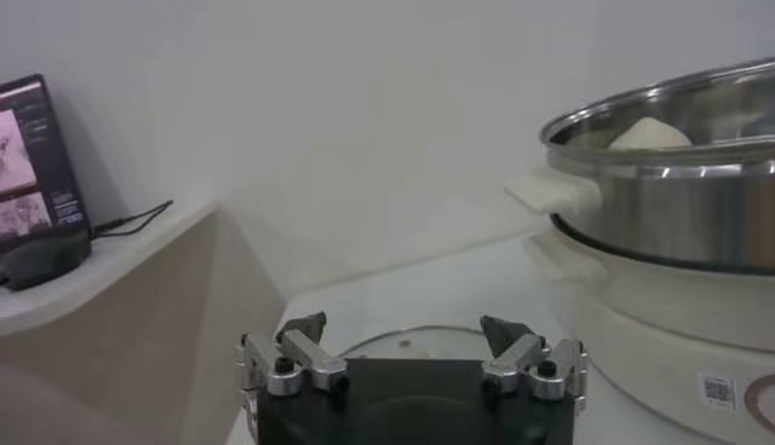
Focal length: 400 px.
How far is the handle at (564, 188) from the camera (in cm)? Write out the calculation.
Physical size ≈ 7.1 cm
Endpoints: (505, 191), (598, 187)
Size in pixels = √((598 - 505)² + (191 - 187)²) = 93 px
Distance = focal length × physical size / size in pixels = 400 × 7.1 / 93 = 30.5 cm
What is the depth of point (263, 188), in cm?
65.1
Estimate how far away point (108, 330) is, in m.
0.737
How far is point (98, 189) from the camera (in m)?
0.655
